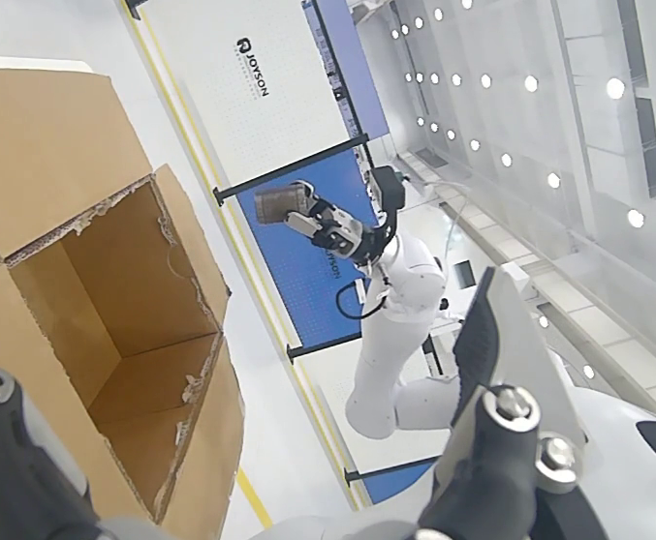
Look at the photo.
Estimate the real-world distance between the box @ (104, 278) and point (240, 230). roughly 115.0 in
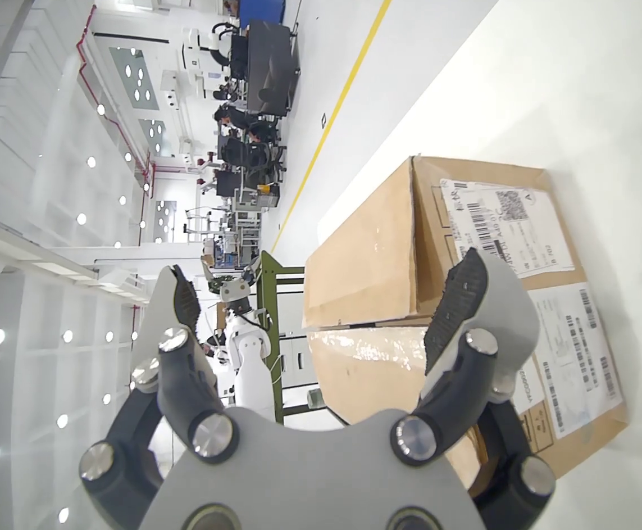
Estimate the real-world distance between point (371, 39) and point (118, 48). roughly 224.4 in
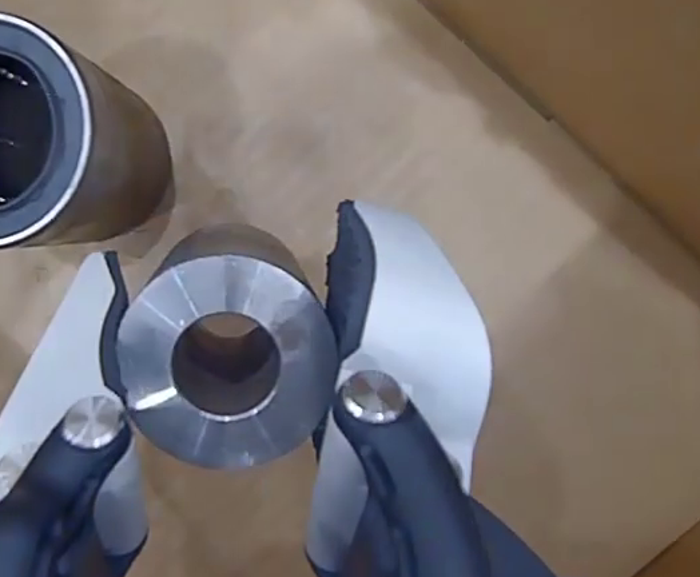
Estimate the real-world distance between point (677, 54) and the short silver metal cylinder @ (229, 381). roughly 4.0 in
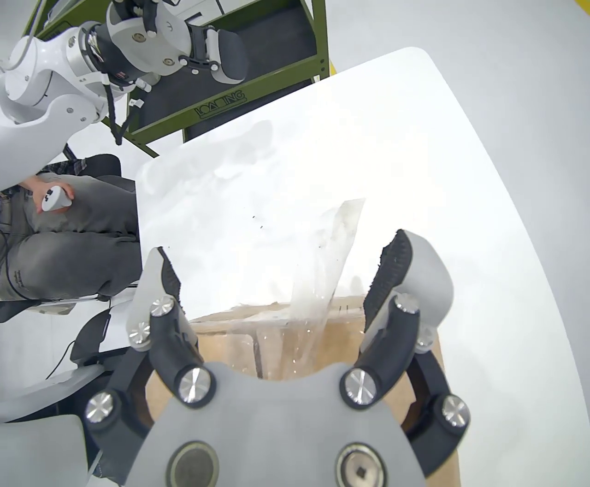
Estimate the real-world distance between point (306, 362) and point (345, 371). roughly 4.1 in
